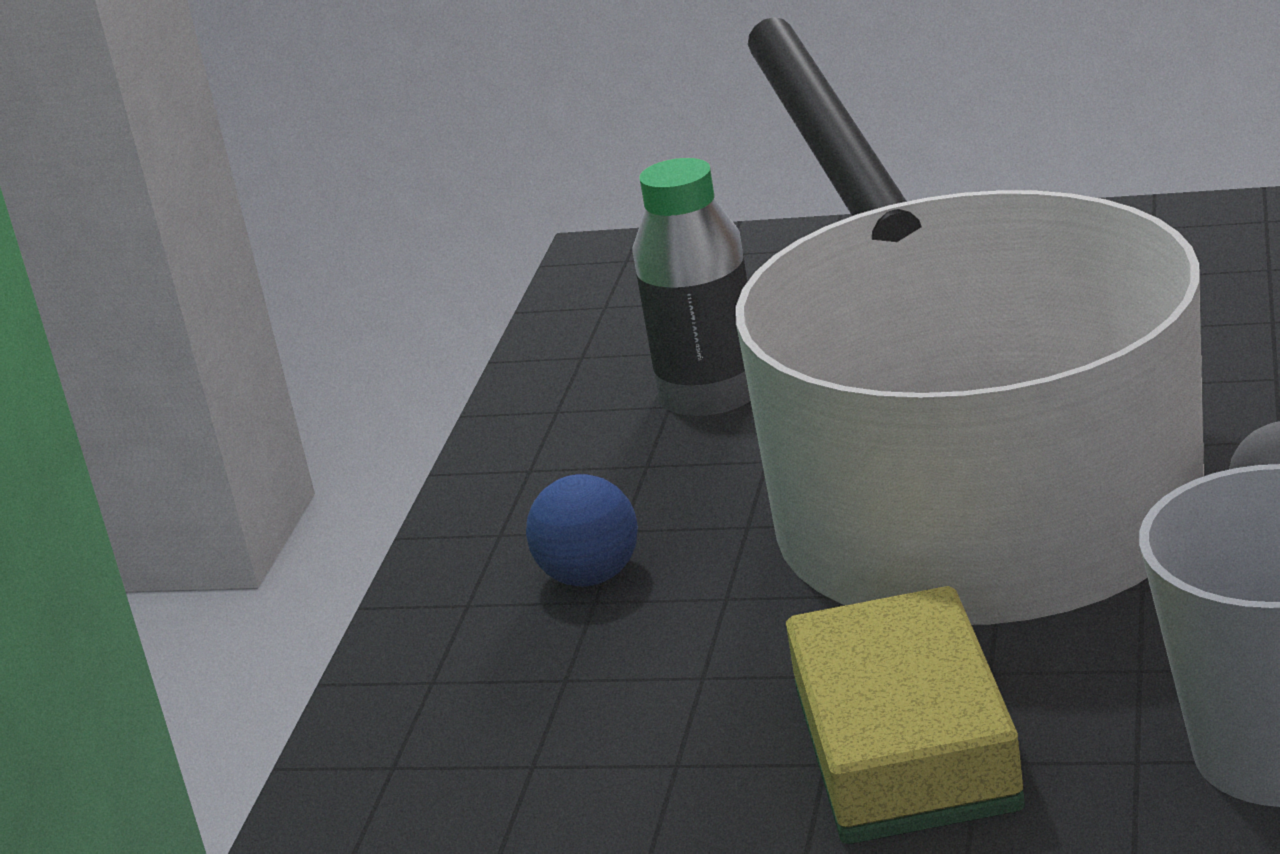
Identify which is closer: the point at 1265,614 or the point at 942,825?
the point at 1265,614

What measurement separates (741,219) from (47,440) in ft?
6.127

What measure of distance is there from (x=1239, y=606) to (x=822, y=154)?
363 millimetres

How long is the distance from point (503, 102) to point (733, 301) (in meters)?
2.689

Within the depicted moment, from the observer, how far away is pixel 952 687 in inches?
30.47

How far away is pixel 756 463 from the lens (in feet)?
3.233

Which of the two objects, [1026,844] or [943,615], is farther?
[943,615]

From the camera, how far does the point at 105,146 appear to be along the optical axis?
2.254 metres

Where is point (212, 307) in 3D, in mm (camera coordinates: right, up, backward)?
(-429, 120, -2399)

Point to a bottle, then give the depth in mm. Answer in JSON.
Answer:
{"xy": [690, 289], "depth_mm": 1000}

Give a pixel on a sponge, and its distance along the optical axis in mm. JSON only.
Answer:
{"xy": [904, 715], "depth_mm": 765}

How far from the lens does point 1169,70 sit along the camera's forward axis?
333.7 centimetres

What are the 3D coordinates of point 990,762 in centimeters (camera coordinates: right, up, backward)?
(11.0, -10.5, -75.1)

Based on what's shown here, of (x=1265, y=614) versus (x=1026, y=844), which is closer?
(x=1265, y=614)

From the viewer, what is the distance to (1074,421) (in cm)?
82.0

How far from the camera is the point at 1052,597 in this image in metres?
0.852

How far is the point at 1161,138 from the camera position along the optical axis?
10.284ft

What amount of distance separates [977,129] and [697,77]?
52.7 cm

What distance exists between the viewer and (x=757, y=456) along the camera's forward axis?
990 millimetres
